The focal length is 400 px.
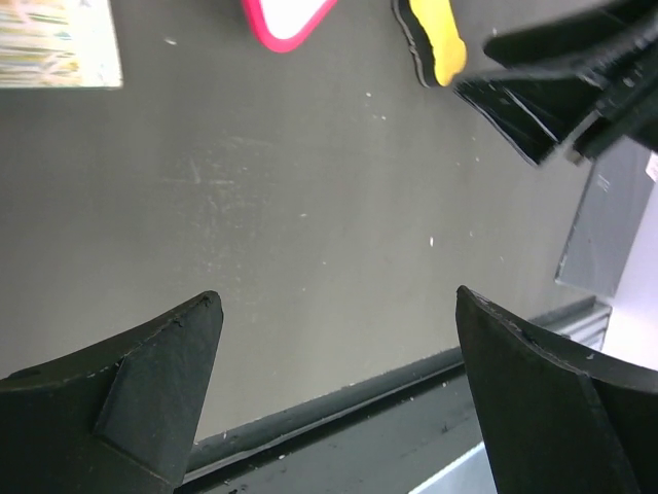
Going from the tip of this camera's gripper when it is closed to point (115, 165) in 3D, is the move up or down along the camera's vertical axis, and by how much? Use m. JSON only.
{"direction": "up", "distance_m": 0.057}

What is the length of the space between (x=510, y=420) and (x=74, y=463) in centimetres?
9.5

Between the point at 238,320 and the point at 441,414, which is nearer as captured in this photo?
the point at 238,320

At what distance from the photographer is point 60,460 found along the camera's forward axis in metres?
0.066

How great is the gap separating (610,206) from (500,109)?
47.7 centimetres

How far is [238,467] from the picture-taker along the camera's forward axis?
27.8 centimetres

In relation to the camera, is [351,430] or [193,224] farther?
[351,430]

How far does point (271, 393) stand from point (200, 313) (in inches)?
6.76

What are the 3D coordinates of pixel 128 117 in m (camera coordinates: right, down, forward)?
(-0.095, -0.059, 0.183)

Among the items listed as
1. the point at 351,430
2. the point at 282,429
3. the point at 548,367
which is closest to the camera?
the point at 548,367

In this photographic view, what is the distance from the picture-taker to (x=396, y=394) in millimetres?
381

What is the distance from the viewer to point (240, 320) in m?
0.248

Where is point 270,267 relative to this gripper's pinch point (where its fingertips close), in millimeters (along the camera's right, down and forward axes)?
(-41, -7, 104)

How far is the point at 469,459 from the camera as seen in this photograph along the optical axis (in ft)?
1.627

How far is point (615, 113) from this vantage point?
21.4 cm

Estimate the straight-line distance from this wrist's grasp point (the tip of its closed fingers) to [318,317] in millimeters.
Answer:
144

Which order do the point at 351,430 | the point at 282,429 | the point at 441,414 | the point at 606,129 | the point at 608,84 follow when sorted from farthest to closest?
the point at 441,414 > the point at 351,430 > the point at 282,429 > the point at 606,129 > the point at 608,84

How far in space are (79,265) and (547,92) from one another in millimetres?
269

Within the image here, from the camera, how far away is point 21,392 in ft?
0.187

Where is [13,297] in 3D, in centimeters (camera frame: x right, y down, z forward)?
(-13.8, 2.2, 17.1)

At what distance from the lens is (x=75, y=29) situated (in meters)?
0.145

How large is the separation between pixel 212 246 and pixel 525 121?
0.209 metres

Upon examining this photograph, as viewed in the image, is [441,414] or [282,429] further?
[441,414]

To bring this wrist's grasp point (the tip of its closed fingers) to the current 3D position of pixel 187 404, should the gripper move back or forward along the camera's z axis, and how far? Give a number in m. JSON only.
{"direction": "back", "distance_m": 0.033}

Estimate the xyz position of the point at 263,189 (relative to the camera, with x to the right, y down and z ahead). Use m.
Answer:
(-0.042, -0.034, 0.237)

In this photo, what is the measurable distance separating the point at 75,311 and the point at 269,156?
127 mm

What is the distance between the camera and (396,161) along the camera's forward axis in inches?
11.88
